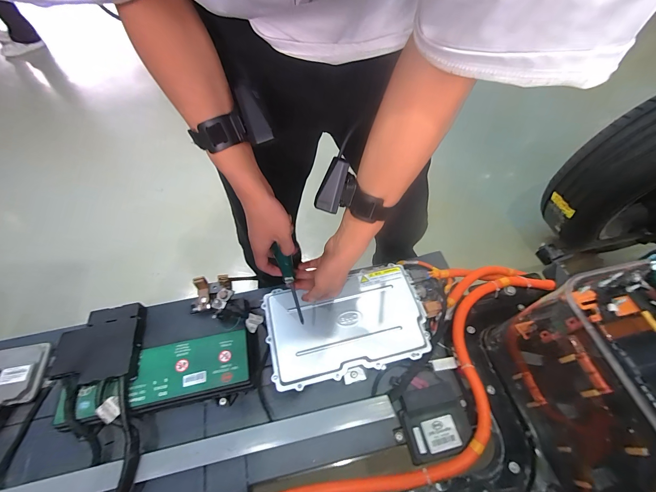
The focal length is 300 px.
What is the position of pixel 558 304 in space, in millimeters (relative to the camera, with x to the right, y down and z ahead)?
(359, 91, 462)

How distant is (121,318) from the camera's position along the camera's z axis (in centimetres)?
59.5

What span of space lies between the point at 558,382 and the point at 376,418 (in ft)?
1.036

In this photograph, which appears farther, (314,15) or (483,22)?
(314,15)

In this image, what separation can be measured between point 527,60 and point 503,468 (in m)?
0.609

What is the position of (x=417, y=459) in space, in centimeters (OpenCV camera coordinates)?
(16.0, 38.2, 53.0)

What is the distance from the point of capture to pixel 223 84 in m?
0.356

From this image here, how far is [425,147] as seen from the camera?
1.049ft

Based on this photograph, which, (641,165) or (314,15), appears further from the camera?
(641,165)

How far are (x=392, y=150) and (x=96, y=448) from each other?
71.7 cm

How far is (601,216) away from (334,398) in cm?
88.0

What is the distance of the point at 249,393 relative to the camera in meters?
0.606

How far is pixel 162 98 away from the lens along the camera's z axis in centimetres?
225.3

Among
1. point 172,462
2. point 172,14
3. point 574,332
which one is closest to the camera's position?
point 172,14

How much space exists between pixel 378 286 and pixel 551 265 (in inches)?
20.25

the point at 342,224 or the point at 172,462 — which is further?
the point at 172,462

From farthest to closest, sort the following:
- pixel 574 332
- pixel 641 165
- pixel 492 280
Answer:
pixel 641 165 > pixel 492 280 > pixel 574 332

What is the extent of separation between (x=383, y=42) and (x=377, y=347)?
0.510 metres

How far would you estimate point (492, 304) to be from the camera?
0.659m

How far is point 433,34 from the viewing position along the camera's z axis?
237mm

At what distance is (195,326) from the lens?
0.626m

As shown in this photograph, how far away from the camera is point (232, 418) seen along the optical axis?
0.583 metres

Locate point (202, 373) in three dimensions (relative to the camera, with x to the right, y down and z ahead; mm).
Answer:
(-243, 247, 572)
